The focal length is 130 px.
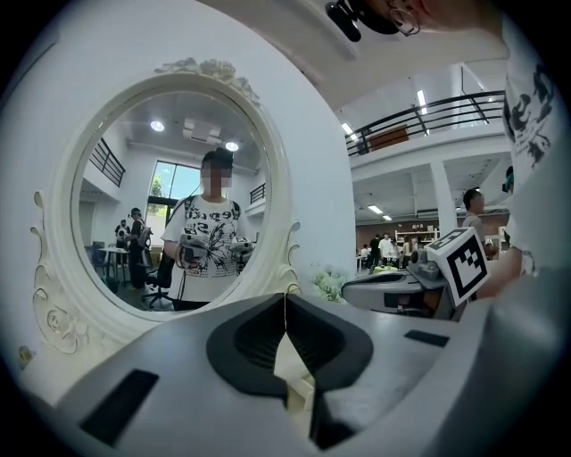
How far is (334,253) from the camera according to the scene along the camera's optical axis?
58.6cm

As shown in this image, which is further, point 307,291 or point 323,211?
point 323,211

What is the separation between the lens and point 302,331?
3.11 inches

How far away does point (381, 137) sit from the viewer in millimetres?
2382

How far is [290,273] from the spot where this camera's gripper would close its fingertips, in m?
0.256

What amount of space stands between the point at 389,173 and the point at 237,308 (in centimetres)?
319.9

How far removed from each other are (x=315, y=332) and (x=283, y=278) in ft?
0.931

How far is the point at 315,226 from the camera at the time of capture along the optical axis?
1.629 ft

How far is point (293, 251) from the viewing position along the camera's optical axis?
367 millimetres

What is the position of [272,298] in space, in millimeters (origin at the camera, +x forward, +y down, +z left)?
(101, 57, 11)

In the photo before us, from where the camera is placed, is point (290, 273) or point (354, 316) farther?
point (290, 273)

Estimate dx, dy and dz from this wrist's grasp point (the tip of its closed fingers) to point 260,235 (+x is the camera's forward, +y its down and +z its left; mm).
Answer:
(220, -36, 70)

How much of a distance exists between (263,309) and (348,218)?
78.0cm

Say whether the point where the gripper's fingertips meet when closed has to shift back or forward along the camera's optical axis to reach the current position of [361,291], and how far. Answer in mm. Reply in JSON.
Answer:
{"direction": "forward", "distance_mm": 44}

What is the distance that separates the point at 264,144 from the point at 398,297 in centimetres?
44.0

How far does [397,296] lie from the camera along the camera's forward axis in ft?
0.418

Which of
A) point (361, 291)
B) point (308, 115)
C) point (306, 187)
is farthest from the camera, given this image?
point (308, 115)

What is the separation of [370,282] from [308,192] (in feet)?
1.239

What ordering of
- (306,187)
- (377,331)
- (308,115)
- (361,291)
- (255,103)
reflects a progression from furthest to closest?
(308,115)
(306,187)
(255,103)
(361,291)
(377,331)

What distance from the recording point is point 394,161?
6.708ft

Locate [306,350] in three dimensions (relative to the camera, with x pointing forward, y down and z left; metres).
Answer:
(0.075, 0.085, -0.014)

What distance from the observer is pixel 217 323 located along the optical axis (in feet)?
0.189

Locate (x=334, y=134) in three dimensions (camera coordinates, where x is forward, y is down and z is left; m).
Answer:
(0.771, -0.630, -0.324)

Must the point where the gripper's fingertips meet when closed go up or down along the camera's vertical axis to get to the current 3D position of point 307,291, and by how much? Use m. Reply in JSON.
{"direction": "down", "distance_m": 0.145}

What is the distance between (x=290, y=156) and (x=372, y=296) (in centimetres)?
44.5

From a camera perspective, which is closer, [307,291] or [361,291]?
[361,291]

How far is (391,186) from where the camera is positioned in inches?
109.00
